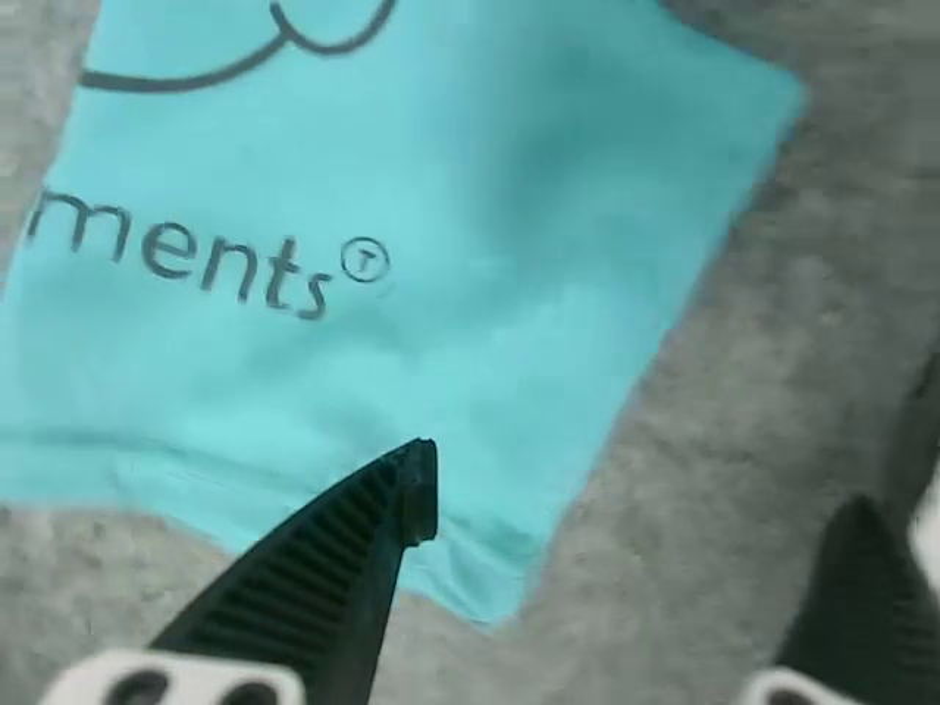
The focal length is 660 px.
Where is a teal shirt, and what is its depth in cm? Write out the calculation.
Pixel: (442, 221)
Endpoints: (45, 180), (663, 335)
Span in pixels = √((663 - 45)² + (335 - 180)²) = 637 px
Real span ≈ 16.7 cm
Distance = focal length · real span / span in pixels = 660 · 16.7 / 637 = 17.3 cm
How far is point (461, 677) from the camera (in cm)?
23.2
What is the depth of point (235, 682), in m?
0.070
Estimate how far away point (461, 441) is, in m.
0.196
